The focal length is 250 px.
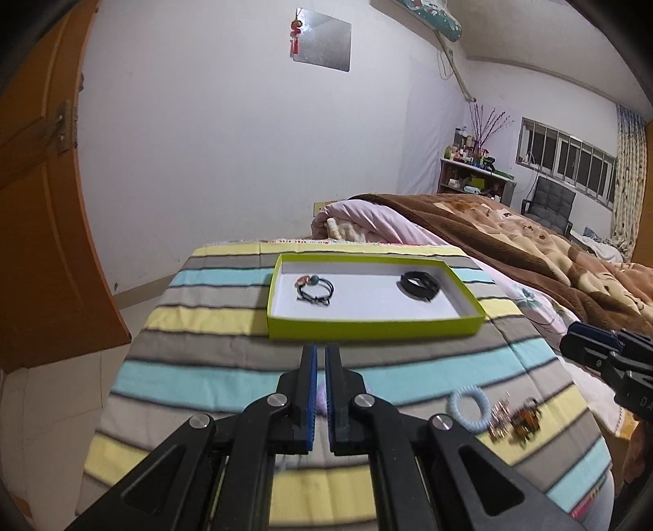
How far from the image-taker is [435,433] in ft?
0.20

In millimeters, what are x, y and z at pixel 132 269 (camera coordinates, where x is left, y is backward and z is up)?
(978, -1010, 83)

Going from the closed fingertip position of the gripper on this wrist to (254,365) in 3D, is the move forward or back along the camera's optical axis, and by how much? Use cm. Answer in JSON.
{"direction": "forward", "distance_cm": 11.5}

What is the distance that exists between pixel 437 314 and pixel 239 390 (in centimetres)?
27.5

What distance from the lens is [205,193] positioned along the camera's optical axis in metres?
1.09

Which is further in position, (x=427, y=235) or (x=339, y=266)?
(x=427, y=235)

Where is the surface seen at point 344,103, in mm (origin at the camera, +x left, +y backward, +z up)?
(-125, -1248, 1117)

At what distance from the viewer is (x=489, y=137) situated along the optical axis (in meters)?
1.88

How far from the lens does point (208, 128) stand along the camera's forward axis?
0.92 metres

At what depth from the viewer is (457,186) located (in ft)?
6.92

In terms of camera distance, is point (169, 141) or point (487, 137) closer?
point (169, 141)

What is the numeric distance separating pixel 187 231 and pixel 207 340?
1080 millimetres

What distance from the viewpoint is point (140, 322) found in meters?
0.96

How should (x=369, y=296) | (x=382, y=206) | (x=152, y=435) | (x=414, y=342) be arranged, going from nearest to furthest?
(x=152, y=435) → (x=414, y=342) → (x=369, y=296) → (x=382, y=206)

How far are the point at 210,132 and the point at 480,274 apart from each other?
47.88 inches

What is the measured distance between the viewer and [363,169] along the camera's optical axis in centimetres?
160.5

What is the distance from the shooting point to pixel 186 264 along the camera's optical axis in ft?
1.34

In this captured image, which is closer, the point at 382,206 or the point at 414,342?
the point at 414,342

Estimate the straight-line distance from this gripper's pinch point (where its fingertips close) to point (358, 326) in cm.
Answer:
14.4

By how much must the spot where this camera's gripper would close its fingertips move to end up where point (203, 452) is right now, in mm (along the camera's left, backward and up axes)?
(34, 78, -12)

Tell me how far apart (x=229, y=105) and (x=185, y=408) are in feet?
4.15

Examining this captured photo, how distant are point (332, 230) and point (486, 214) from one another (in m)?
0.91

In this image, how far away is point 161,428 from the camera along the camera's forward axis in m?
0.17

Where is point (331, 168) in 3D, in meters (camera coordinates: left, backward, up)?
(-0.045, -1.456, 0.731)

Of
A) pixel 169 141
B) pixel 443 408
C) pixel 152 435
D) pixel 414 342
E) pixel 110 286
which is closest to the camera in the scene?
pixel 152 435

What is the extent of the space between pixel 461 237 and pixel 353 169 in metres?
1.10

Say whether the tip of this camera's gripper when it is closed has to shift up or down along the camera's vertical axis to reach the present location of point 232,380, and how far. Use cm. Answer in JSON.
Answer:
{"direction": "down", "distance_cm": 6.0}
